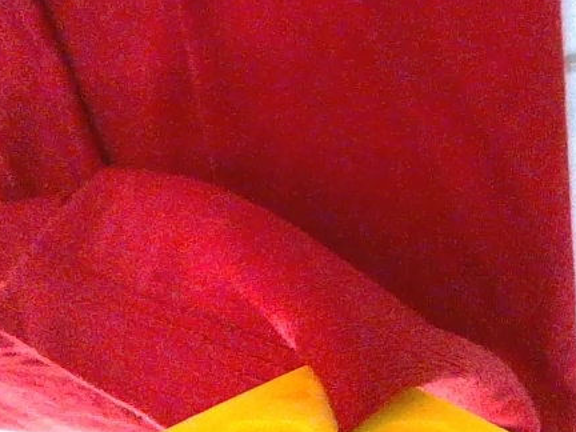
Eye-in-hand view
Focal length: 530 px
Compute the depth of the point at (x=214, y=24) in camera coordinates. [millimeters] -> 155 mm
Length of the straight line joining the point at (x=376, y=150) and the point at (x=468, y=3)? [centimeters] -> 4.5 cm
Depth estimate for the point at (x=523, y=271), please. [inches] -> 5.4 in
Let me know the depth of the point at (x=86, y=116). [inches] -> 7.7 in
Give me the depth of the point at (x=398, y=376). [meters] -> 0.084 m
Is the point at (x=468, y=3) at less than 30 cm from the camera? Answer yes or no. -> Yes
